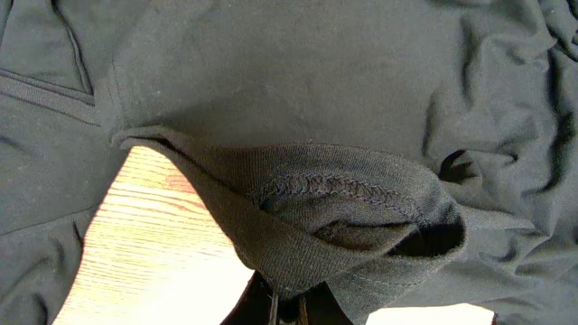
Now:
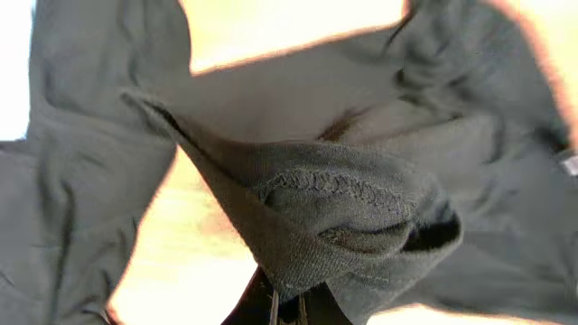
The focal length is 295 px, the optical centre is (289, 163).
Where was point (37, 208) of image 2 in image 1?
out of view
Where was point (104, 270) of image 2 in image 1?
[37, 294]
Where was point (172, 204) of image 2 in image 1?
[132, 205]
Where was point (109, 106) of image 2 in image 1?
[27, 59]
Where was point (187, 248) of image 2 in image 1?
[154, 265]
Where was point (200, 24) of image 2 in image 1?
out of view
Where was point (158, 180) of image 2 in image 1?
[110, 172]
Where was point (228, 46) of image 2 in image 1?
out of view
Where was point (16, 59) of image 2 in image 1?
out of view
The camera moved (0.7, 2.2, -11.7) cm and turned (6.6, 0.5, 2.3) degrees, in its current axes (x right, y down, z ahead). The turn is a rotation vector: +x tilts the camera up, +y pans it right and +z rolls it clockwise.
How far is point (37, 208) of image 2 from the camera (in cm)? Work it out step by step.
Match in image 1: out of view, so can't triangulate
Estimated depth: about 32.0 cm
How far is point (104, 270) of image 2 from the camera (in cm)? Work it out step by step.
Match in image 1: (37, 294)
Lens distortion: small
Without the rotation = (37, 294) rotated by (-6.6, -0.5, -2.3) degrees = (23, 349)
Disparity in x = 23 - 104 = -81 px
Pixels from centre = 23 - 289 = -266 px
Depth = (focal length * move right - pixels from centre * move ahead) / disparity = (295 * 0.7 - (-266) * (-11.7)) / (-81) = (206.5 - 3112.2) / (-81) = -2905.7 / (-81) = 35.9 cm
